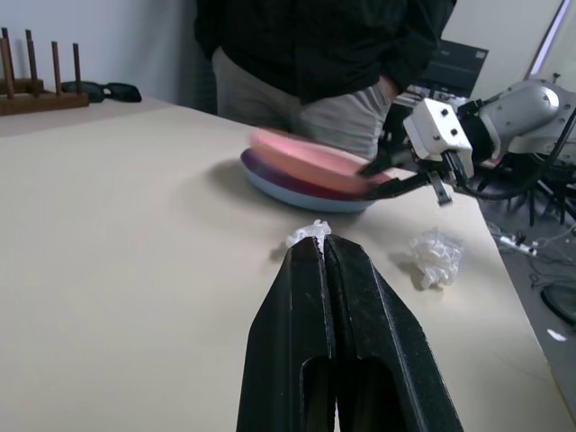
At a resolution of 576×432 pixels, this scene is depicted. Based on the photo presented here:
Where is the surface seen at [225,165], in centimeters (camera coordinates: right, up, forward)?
(-8.6, 7.3, 48.7)

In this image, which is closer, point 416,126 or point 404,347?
point 404,347

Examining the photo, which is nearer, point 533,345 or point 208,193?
point 533,345

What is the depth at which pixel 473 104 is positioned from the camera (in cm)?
34.7

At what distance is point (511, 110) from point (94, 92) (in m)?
0.663

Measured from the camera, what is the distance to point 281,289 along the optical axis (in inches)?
2.81

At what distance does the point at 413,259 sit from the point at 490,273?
0.292 ft

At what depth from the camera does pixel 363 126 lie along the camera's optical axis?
820 millimetres

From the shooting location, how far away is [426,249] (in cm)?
32.0

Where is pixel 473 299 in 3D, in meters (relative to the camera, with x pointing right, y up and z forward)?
(0.171, -0.075, 0.323)

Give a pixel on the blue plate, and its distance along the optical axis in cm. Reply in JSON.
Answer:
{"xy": [296, 196], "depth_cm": 37.3}

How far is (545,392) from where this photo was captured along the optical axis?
0.238 metres

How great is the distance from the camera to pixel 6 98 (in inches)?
19.78

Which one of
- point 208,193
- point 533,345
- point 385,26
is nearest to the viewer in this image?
point 533,345

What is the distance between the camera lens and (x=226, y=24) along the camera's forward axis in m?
0.799

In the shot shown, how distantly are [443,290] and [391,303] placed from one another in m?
0.287

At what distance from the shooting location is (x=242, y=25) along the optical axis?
78.4cm

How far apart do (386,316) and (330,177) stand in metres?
0.302
